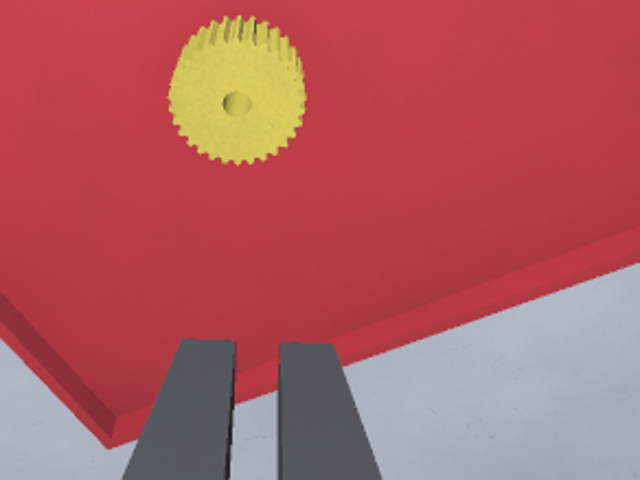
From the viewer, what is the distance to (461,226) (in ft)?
0.600

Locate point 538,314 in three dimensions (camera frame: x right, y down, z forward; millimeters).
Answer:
(63, 21, 206)

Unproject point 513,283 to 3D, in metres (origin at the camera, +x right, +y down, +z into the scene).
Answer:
(0.052, 0.011, 0.189)

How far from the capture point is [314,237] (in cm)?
18.2

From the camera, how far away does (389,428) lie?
0.759ft

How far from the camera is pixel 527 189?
6.98 inches

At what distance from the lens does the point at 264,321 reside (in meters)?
0.198

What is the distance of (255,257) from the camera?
0.185 m

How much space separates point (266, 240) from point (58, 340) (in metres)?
0.072

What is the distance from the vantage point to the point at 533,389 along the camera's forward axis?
0.223 meters

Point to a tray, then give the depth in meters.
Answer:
(430, 5), 0.149 meters

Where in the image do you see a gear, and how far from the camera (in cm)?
(246, 73), 13.9 cm

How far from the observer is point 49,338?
198 millimetres
